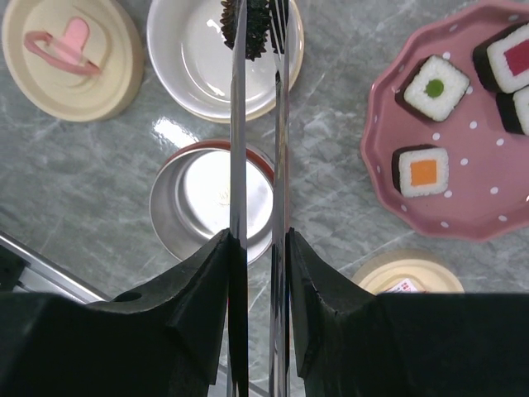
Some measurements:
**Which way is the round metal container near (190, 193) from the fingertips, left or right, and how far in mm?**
left by 74

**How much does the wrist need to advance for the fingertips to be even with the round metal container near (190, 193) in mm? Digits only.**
124

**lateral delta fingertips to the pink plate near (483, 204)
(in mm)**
right by 203

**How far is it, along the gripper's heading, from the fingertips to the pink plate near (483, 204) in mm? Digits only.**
107

